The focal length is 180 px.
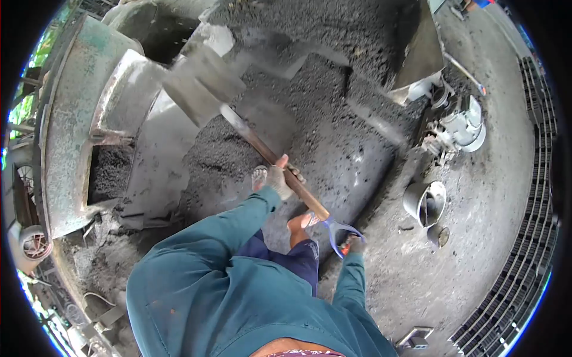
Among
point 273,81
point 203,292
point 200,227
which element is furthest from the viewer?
point 273,81

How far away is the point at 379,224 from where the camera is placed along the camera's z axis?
3.291 feet

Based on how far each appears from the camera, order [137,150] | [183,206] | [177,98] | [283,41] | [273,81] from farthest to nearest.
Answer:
[183,206], [273,81], [283,41], [137,150], [177,98]

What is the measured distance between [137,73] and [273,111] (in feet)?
3.021

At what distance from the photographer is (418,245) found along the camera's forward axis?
0.999 meters

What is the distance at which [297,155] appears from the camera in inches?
49.23

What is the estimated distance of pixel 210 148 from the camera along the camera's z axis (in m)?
1.240

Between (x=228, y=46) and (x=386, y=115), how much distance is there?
1.159 m

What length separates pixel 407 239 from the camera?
101.1 centimetres

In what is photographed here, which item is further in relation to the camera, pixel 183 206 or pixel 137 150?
pixel 183 206

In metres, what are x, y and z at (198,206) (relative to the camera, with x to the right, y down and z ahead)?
(-0.705, 0.217, 1.393)

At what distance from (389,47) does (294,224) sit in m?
1.077

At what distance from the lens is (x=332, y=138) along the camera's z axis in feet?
3.921

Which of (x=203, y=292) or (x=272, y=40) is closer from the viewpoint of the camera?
(x=203, y=292)

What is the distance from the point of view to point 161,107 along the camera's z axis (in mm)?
785

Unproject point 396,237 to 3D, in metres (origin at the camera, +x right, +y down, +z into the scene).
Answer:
(0.751, 0.385, 1.011)

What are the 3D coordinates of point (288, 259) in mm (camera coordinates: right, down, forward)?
(19, 309, 669)

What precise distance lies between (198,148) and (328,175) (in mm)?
945

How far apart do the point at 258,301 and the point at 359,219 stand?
116.7cm

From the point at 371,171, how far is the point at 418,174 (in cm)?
33.8

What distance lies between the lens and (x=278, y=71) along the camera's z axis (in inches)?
44.25

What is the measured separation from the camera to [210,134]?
1.194m

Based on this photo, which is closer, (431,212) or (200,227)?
(200,227)
